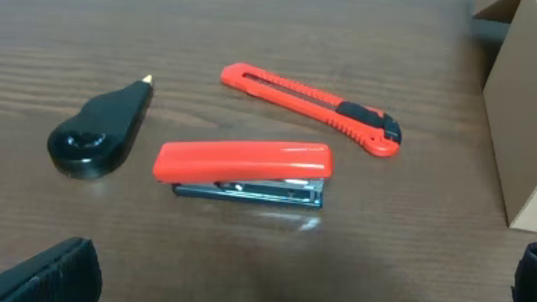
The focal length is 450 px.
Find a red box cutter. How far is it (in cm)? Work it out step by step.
Position in the image: (309, 109)
Endpoints: (231, 64), (400, 143)
Apparent span = √((400 − 231)² + (143 − 64)²) = 187 px
Actual span ≈ 14.5 cm
Distance = focal length × actual span / apparent span = 450 × 14.5 / 187 = 34.9 cm
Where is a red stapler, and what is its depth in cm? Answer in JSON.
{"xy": [244, 169], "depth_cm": 25.6}
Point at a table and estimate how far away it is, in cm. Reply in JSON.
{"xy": [302, 301], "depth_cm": 23.5}
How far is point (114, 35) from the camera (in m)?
0.397
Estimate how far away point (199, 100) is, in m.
0.342
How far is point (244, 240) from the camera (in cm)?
25.9
